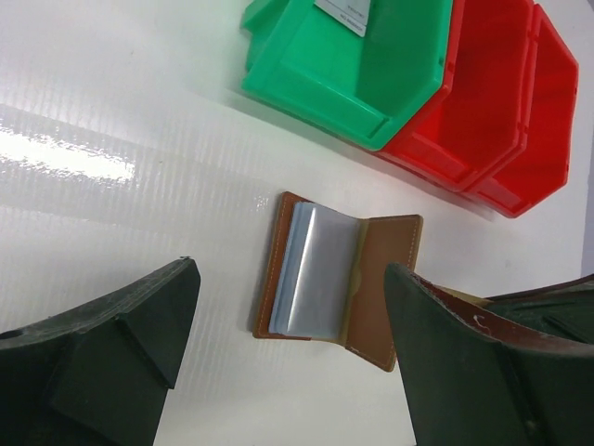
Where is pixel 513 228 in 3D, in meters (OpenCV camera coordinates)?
(0.281, 0.008, 0.477)

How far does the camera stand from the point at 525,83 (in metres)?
0.321

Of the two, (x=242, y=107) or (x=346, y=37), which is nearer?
(x=242, y=107)

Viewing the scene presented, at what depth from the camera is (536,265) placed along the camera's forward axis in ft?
1.712

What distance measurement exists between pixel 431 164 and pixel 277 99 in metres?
0.154

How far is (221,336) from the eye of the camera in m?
0.240

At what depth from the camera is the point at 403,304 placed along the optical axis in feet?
0.388

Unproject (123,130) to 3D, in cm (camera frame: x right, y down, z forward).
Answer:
(-9.9, -5.1, 20.3)

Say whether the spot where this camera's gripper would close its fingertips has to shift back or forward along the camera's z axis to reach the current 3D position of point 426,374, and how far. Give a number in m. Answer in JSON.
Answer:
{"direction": "back", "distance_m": 0.054}

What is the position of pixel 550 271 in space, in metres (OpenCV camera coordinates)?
(0.382, 0.076, 0.552)

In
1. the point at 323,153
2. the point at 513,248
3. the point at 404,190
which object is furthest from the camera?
the point at 513,248

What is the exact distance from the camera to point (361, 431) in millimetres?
317

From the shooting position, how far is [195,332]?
230 mm

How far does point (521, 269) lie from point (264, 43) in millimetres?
460

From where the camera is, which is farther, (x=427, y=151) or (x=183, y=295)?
(x=427, y=151)

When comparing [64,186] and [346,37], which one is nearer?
[64,186]

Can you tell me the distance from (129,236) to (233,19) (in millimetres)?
154

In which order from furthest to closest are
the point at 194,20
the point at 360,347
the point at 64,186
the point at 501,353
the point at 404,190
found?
the point at 404,190, the point at 360,347, the point at 194,20, the point at 64,186, the point at 501,353

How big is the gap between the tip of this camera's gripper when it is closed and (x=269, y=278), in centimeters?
11.2

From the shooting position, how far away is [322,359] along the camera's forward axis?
0.953 feet

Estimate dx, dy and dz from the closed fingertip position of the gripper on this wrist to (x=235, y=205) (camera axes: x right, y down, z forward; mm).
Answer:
(-39, -27, 94)

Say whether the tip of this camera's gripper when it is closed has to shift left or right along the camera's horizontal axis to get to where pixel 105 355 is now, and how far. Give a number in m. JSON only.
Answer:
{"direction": "left", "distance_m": 0.039}

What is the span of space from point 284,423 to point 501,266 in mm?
339

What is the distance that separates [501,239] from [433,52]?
30.1 cm

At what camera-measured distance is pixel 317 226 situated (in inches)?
10.64

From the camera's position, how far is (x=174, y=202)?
220mm

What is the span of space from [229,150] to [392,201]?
163 millimetres
